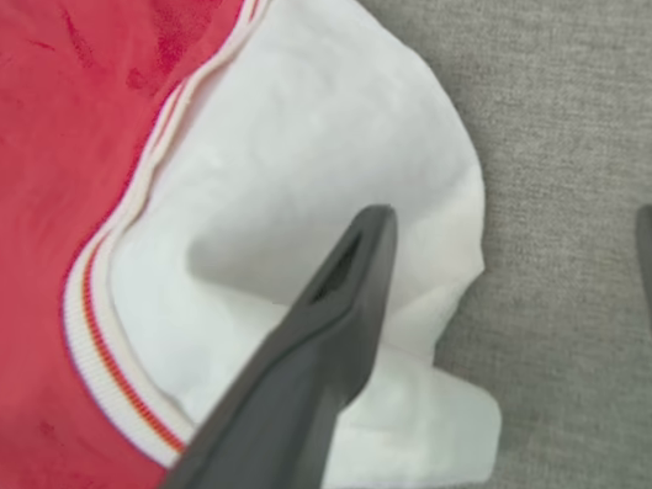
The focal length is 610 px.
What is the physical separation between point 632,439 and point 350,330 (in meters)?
0.082

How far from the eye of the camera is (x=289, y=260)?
0.420 ft

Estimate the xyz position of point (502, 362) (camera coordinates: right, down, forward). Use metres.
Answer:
(0.041, 0.028, 0.140)

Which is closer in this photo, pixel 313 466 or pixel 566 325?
pixel 313 466

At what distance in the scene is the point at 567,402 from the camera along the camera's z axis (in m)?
0.133

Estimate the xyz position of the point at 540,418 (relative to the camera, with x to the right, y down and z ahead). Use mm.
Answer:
(48, 41, 136)

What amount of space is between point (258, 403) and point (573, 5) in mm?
120

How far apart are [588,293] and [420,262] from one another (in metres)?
0.040

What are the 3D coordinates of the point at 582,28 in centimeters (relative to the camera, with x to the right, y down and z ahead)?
(6.1, -5.4, 13.6)

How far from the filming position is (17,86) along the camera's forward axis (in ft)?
0.676

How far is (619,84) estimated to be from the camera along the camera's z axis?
0.427 feet

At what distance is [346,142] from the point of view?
13.0 centimetres

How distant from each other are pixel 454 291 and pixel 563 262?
0.027 metres

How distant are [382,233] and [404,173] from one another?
0.037 meters

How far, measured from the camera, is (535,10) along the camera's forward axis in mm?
142

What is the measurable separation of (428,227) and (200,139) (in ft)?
0.166

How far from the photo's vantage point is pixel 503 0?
0.146 m

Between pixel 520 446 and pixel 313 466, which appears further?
pixel 520 446

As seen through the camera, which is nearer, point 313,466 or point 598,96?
point 313,466

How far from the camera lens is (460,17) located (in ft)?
0.496

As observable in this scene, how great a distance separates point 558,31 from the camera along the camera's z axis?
0.138 m
